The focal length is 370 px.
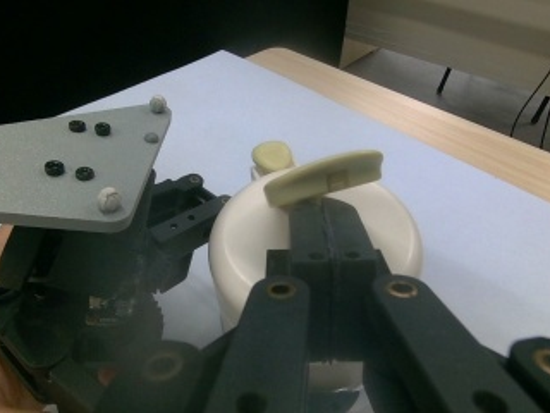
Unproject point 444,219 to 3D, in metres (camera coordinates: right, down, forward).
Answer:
(0.130, 0.010, 0.282)

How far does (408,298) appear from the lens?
67 millimetres

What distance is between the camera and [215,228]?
14.0 cm

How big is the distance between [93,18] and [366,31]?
1.118 meters

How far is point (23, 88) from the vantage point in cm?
62.0

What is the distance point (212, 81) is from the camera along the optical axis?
460 mm

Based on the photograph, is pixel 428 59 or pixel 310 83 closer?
pixel 310 83

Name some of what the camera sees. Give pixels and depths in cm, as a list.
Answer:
- lid (323,178): 10.5 cm

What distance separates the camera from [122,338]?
0.419 ft

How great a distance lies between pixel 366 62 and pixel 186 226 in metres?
1.939

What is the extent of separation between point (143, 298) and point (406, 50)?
4.958 ft

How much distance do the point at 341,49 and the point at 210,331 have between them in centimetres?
120.5

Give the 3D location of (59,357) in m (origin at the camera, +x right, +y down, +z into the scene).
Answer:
(-0.063, 0.044, 0.111)

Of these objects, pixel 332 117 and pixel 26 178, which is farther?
pixel 332 117

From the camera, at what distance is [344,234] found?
0.088 meters

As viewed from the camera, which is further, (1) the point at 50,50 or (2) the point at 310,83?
(1) the point at 50,50

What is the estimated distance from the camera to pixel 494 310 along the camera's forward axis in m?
0.227

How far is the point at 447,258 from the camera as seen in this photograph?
257 mm
